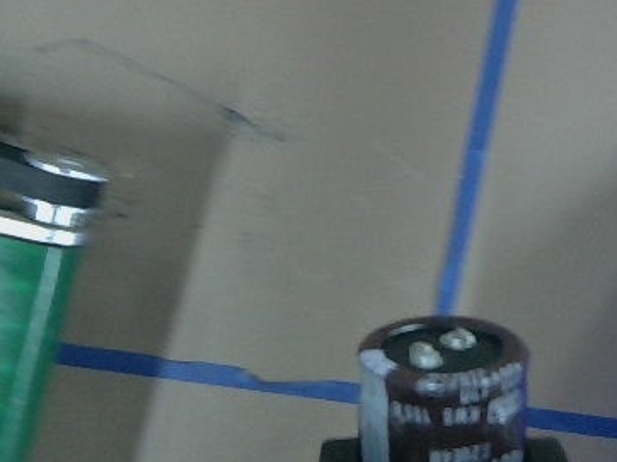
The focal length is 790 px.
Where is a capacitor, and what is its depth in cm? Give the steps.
Position in the image: (442, 377)
Endpoints: (361, 459), (521, 460)
Size in the image = √((521 − 361)² + (460 − 459)²) = 160 px
Real size ≈ 2.7 cm
Depth = focal length × real size ÷ size in the image = 790 × 2.7 ÷ 160 = 13.3 cm
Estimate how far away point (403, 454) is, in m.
0.125
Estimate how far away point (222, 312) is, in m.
0.348
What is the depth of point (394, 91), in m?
0.343
